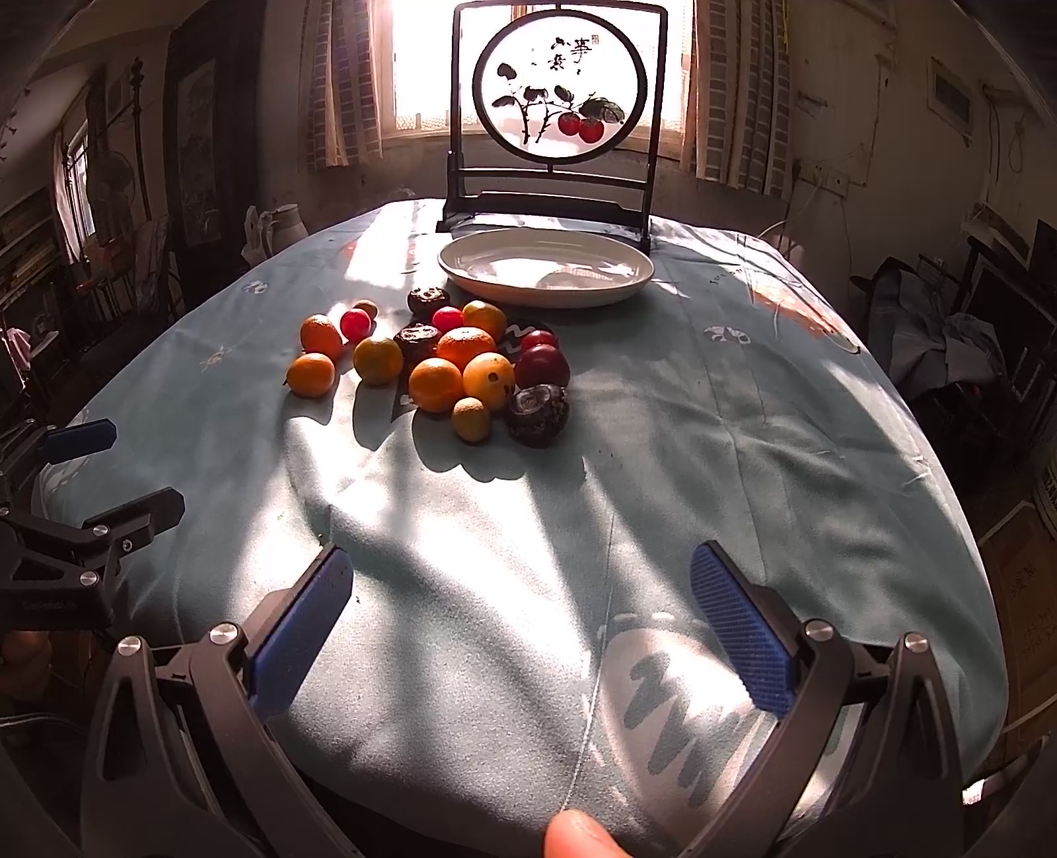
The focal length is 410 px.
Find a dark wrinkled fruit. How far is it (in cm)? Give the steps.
Location: (537, 412)
Opposite edges: (504, 415), (568, 415)
Span in the image = 568 - 504 = 64 px
Actual span ≈ 4.1 cm
Distance = focal length * actual span / span in the image = 410 * 4.1 / 64 = 26.3 cm
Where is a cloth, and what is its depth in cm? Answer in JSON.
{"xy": [522, 657], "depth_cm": 14.4}
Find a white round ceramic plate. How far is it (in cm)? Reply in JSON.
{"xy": [559, 269], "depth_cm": 48.8}
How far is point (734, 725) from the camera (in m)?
0.118
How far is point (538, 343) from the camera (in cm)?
31.9
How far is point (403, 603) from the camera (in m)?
0.165
